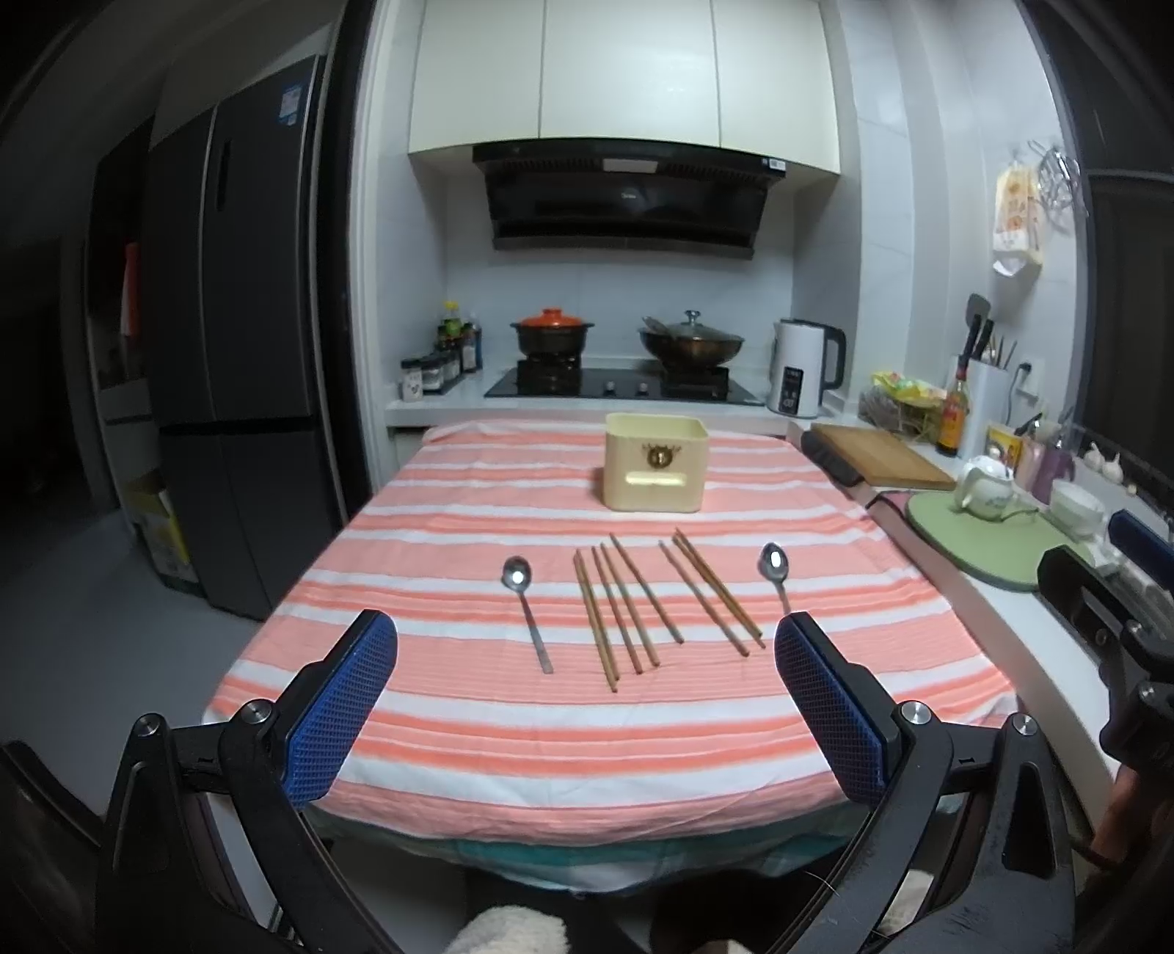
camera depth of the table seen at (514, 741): 32.6 centimeters.
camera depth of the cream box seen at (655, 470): 68.4 centimeters.
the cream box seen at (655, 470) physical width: 16.0 centimeters.
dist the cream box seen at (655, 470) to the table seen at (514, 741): 45.8 centimeters.
